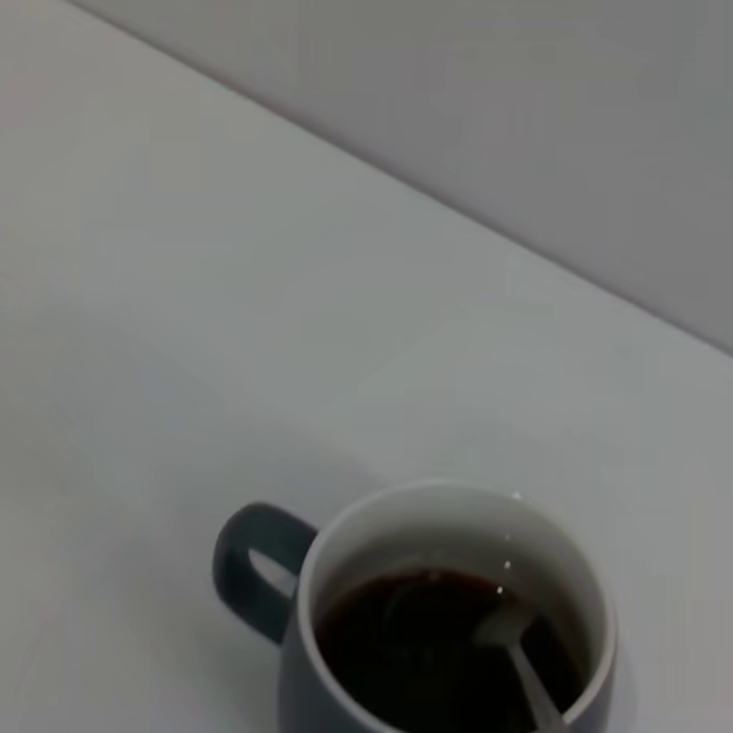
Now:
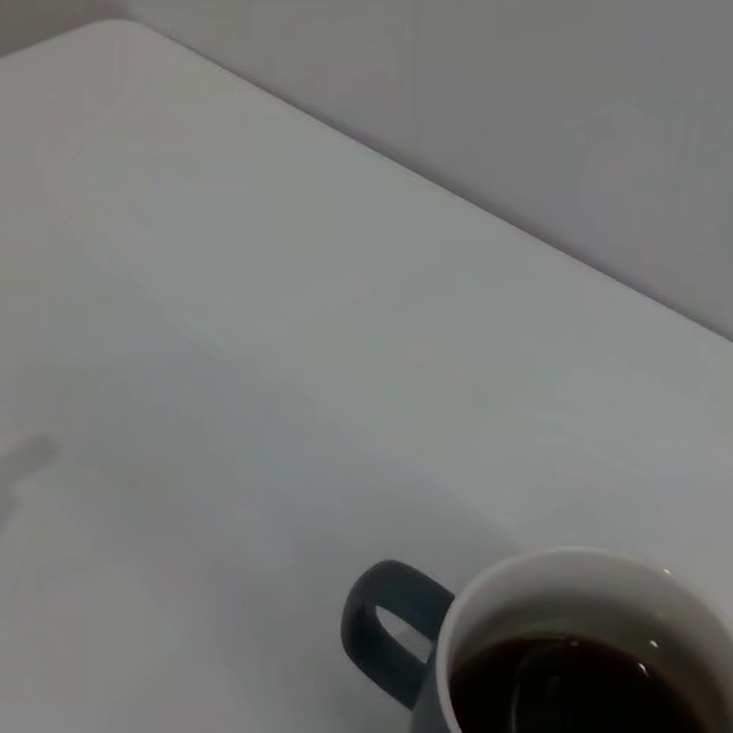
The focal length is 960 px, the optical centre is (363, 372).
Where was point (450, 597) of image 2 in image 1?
[314, 532]
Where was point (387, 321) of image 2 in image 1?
[262, 275]
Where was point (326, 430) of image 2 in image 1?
[201, 383]
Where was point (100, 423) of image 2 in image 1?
out of view
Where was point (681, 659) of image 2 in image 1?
[535, 581]
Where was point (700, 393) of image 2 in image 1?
[564, 337]
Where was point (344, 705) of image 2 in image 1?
[219, 649]
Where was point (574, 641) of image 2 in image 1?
[438, 571]
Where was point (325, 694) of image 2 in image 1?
[200, 639]
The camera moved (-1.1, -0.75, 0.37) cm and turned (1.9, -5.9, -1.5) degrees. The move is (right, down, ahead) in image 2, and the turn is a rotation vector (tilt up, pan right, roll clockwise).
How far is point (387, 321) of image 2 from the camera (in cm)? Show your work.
Same point in image 1: (262, 275)
Lens distortion: small
With the camera's turn undone = (262, 275) rotated by (-1.9, 5.9, 1.5) degrees = (364, 306)
Disparity in x = 364 - 387 = -23 px
Pixels from centre = 364 - 363 = 1 px
Depth = (focal length × move right - pixels from centre × move ahead) / disparity = (960 × (-1.1) - 1 × 0.37) / (-23) = (-1056 - 0.37) / (-23) = -1056.37 / (-23) = 45.9 cm
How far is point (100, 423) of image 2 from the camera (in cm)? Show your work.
Same point in image 1: out of view, so can't triangulate
Depth by eye ≈ 40.9 cm
